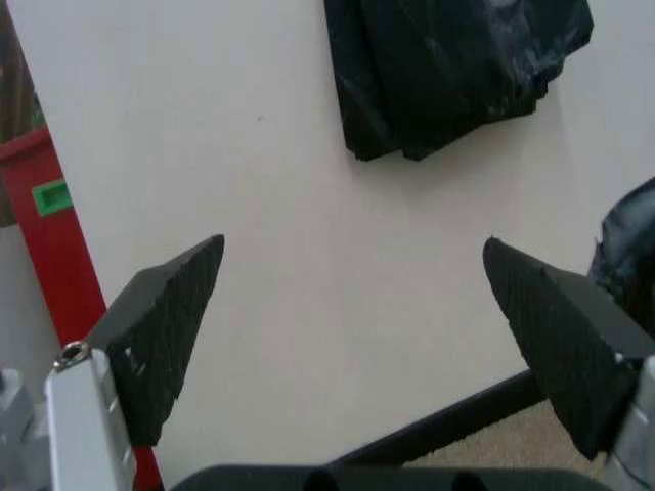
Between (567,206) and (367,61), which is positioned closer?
(367,61)

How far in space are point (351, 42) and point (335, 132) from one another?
0.314ft

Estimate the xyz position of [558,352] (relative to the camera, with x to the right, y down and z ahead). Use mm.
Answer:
(61, 20, 87)

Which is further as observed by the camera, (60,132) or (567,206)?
(567,206)

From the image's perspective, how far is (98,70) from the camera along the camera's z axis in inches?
17.48

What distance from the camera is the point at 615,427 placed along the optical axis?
74 mm

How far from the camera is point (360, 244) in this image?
0.528m

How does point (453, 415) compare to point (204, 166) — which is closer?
point (204, 166)

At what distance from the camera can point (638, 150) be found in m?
0.573

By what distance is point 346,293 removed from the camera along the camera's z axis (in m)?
0.534

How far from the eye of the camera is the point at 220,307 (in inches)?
20.03

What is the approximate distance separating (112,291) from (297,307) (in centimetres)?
27.6

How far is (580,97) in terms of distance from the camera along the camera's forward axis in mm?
546

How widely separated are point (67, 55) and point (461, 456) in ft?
2.466

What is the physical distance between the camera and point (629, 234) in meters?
0.282

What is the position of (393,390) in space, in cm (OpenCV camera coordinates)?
(11.4, 18.0, 57.0)

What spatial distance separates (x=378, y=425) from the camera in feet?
1.884

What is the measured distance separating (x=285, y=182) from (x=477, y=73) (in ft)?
0.956

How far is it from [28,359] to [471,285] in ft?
2.833

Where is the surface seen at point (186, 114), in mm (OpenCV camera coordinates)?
(-201, -146, 466)

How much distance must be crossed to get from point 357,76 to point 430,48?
10.0cm
